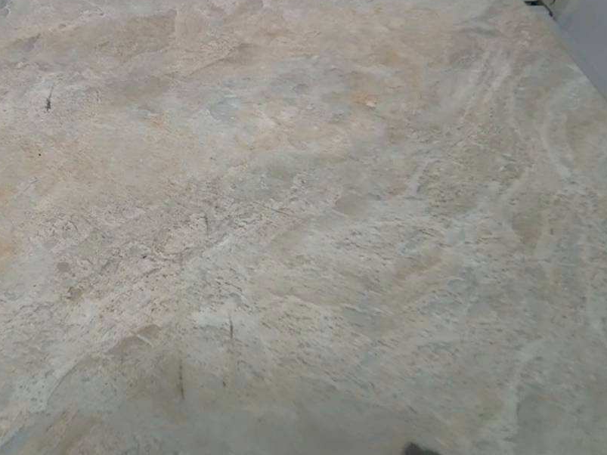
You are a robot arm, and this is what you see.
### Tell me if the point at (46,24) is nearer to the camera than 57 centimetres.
Yes

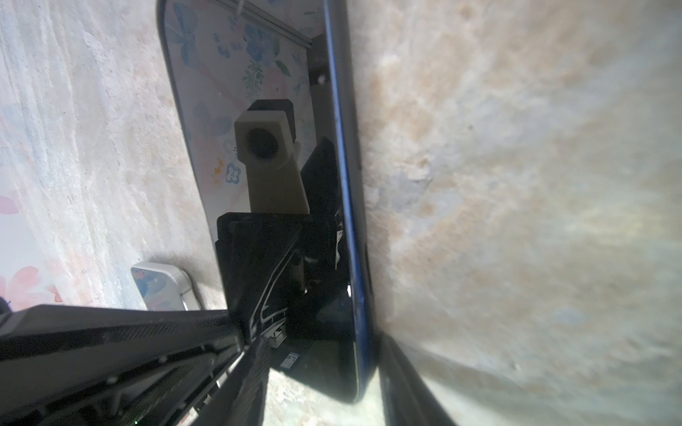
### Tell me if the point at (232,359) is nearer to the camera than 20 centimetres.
Yes

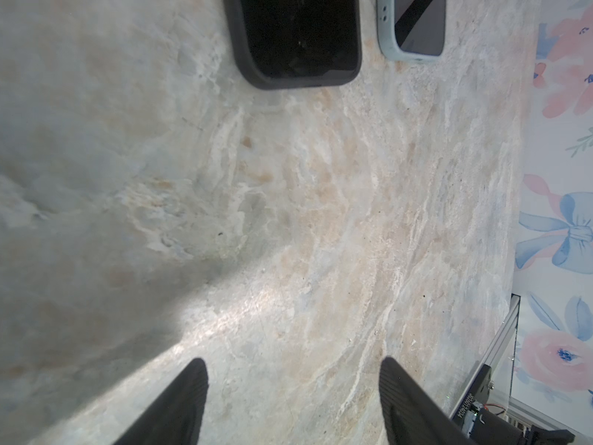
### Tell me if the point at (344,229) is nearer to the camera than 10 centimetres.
No

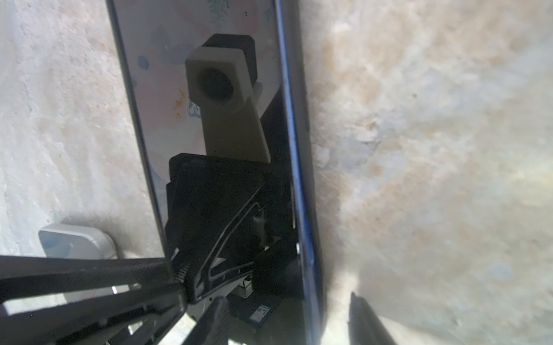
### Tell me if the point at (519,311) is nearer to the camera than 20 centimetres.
Yes

